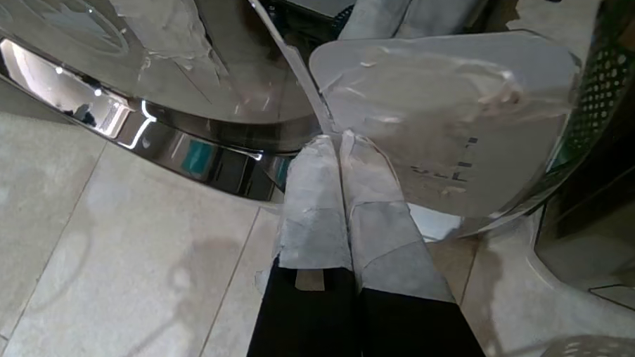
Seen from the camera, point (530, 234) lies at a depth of 64.5 centimeters.
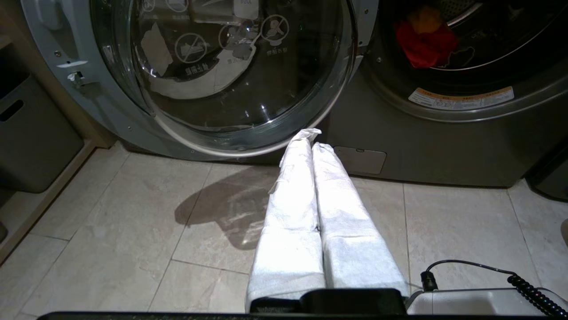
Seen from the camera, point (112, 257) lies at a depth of 85.7 centimeters.
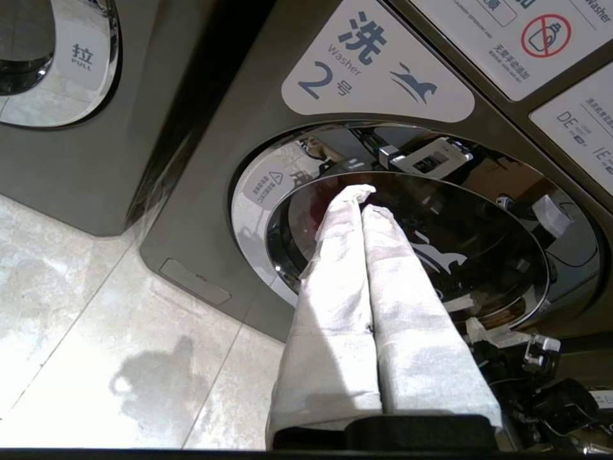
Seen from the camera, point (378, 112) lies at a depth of 39.9 centimeters.
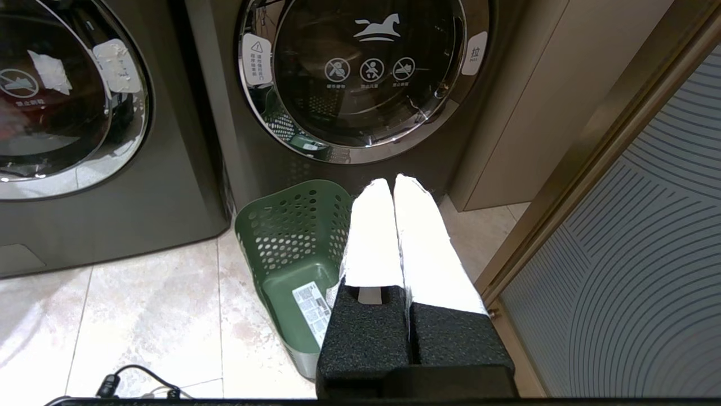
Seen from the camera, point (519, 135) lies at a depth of 97.4 centimeters.
